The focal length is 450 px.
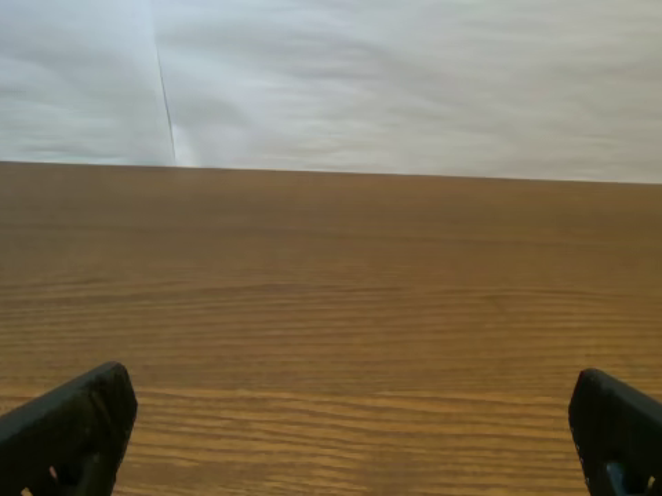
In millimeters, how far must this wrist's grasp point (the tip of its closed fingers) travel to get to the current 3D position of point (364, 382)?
233

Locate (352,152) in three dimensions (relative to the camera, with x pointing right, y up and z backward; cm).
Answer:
(3.1, 13.3, -62.8)

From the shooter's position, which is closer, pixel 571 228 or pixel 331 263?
pixel 331 263

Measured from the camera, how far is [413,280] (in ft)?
1.406

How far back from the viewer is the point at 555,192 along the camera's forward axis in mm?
605

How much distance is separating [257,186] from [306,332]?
0.938 feet

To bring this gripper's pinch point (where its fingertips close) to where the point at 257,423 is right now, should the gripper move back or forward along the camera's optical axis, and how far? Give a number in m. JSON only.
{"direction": "forward", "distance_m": 0.193}

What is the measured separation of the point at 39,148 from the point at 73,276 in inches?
12.53

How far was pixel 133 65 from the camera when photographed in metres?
0.576

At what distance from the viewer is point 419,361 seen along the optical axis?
0.339m

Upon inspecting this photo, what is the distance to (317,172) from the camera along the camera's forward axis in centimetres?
64.2

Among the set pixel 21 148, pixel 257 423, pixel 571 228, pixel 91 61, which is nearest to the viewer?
pixel 257 423

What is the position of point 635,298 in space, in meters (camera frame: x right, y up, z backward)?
(0.286, -0.047, -0.408)

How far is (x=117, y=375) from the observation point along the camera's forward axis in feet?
0.311

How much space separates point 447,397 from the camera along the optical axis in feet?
1.015

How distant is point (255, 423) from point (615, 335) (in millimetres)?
298

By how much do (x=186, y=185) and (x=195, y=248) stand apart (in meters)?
0.159

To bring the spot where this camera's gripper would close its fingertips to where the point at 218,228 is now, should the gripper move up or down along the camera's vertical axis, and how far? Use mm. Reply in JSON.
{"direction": "up", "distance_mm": 54}

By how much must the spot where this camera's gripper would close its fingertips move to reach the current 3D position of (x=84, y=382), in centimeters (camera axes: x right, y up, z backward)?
(-5.2, 0.6, 1.1)

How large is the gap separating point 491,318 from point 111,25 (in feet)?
1.784

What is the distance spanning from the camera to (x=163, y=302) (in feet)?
1.298

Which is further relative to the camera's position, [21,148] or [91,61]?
[21,148]

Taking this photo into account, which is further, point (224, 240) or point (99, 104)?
point (99, 104)

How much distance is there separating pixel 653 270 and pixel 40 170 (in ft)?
2.485

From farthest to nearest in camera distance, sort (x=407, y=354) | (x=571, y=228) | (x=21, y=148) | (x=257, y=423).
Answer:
1. (x=21, y=148)
2. (x=571, y=228)
3. (x=407, y=354)
4. (x=257, y=423)

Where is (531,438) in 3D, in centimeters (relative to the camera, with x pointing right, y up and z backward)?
(12.9, -12.3, -28.1)

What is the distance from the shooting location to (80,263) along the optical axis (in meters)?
0.444
